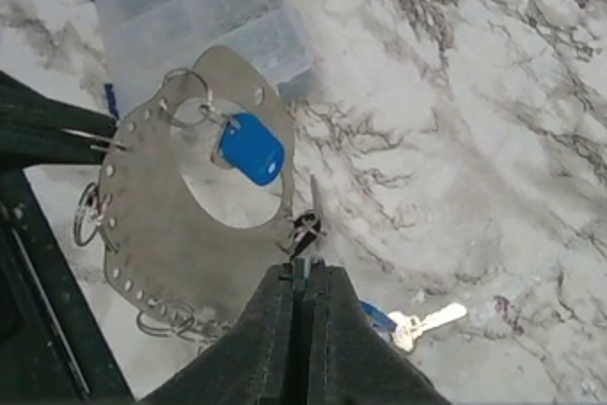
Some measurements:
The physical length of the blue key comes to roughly 1.2 inches.
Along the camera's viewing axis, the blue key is 10.8 inches out.
